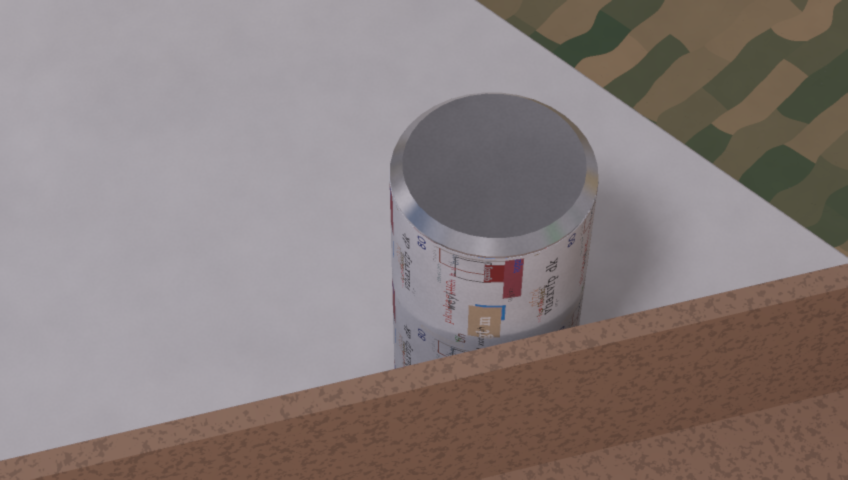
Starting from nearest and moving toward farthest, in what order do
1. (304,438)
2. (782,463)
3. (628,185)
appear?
1. (304,438)
2. (782,463)
3. (628,185)

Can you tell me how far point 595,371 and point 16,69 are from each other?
300 millimetres

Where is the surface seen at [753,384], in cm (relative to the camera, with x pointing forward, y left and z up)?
(60.5, -11.6, -5.1)

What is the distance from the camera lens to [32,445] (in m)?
0.617

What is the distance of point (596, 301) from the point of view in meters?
0.654

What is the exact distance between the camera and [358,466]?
1.885 ft

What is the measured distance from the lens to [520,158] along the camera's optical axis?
0.539m

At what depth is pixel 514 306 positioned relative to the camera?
54.5 centimetres

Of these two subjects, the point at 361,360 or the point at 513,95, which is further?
the point at 361,360

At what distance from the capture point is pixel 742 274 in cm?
66.2

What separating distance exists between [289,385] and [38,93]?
18.0cm

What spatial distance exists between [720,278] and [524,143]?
5.94 inches

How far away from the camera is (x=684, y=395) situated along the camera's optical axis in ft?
1.960

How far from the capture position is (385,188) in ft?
2.251

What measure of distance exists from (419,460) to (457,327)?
0.055 m

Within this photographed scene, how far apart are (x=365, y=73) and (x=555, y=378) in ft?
0.683

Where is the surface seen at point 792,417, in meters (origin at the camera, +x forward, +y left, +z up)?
(0.621, -0.134, -0.064)

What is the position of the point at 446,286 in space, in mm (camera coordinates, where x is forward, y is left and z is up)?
(541, -7, -15)

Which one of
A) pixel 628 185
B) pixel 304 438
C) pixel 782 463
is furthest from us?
pixel 628 185

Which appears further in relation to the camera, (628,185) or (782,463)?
(628,185)

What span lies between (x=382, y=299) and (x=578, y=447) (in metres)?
0.099

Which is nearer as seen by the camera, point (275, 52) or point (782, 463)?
point (782, 463)

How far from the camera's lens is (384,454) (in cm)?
57.3
